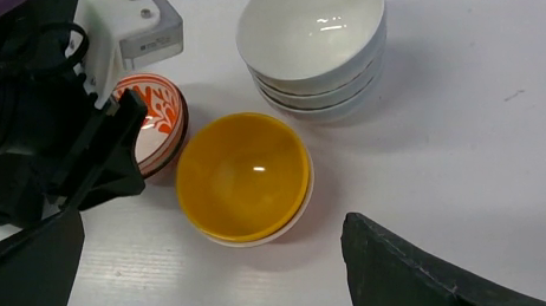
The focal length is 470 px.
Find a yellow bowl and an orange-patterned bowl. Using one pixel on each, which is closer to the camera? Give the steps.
Yellow bowl: pixel (244, 171), depth ~ 42.0 cm
Orange-patterned bowl: pixel (164, 128), depth ~ 46.9 cm
Comparison: 42.0 < 46.9
Closer: yellow bowl
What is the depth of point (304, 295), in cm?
39.5
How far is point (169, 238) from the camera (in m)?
0.45
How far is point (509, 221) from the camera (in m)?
0.37
